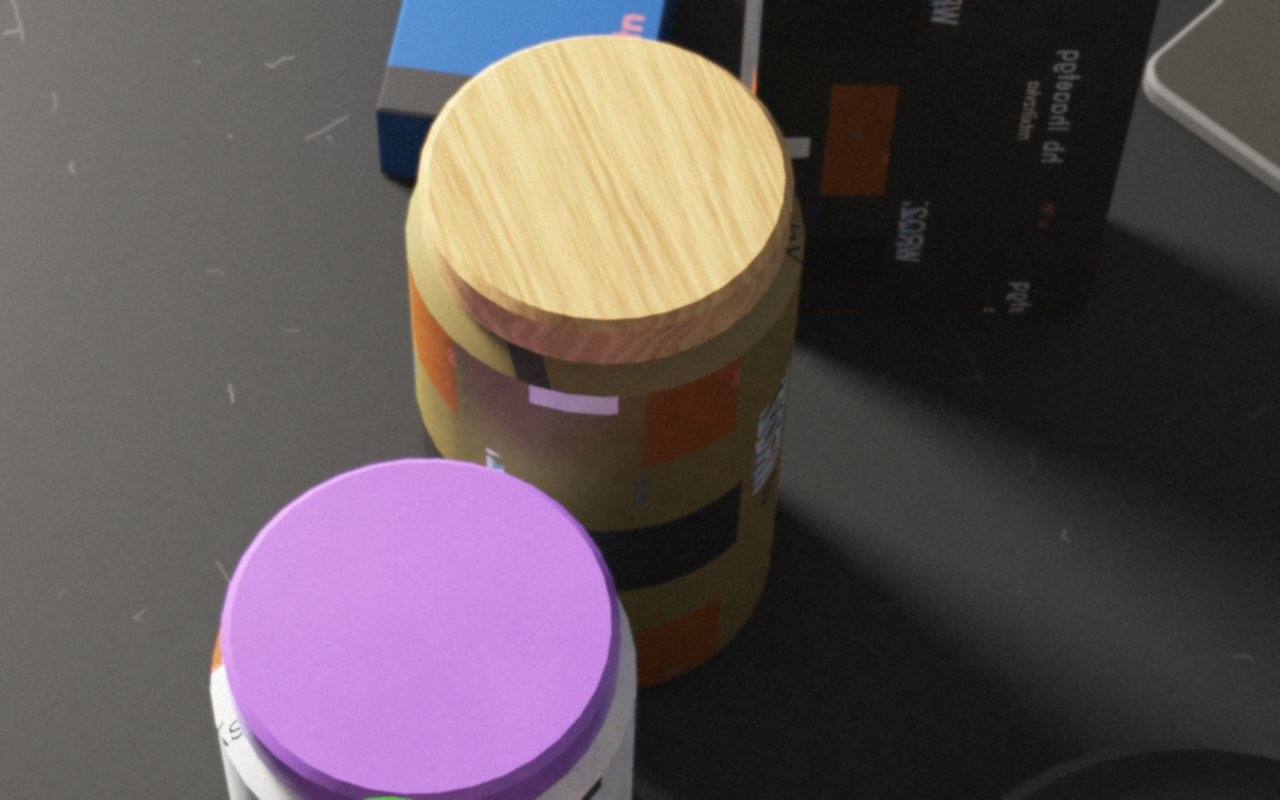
Looking at the point at column 936, row 97 and the jar near column 425, row 646, the one further back is the point at column 936, row 97.
From the jar near column 425, row 646 to the point at column 724, row 751 it is 135 mm.
Along the camera's viewing axis, the point at column 1049, row 203 is 776 mm out.
The z-distance from the camera to the point at column 25, row 532 is 771 mm.
In the real scene, the point at column 529, row 29 and the point at column 25, row 532 are separated by 188 mm, point to point.
The picture puts the point at column 999, row 225 at a depth of 783 mm.
